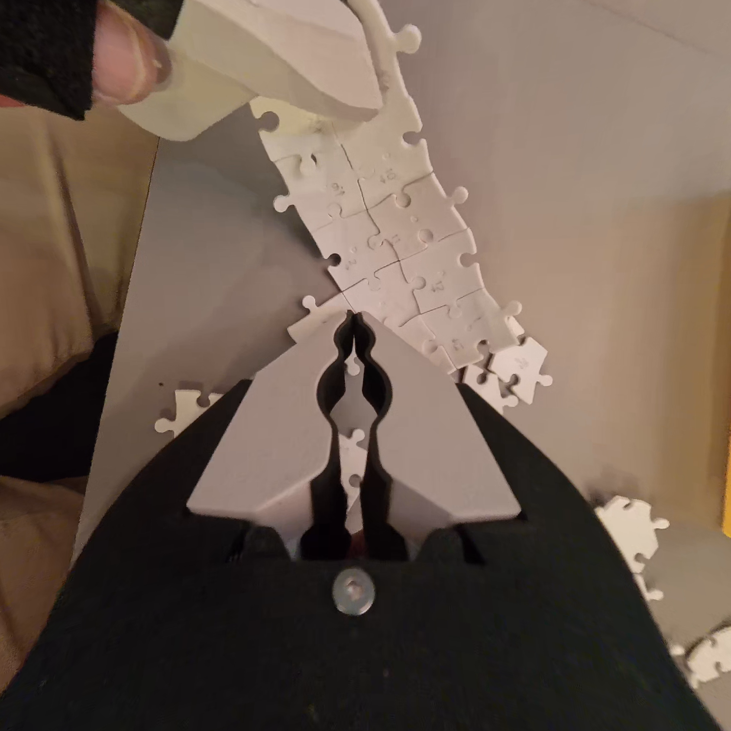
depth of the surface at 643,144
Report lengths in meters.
0.176 m.
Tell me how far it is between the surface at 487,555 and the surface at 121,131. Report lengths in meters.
0.265 m.
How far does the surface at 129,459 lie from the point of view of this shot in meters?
0.142 m.
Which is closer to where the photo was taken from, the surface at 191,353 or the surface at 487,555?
The surface at 487,555.
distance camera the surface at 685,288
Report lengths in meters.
0.188 m.
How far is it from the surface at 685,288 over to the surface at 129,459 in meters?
0.280 m.
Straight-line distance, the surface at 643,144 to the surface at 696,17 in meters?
0.086 m.
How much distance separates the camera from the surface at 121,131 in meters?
0.189 m.
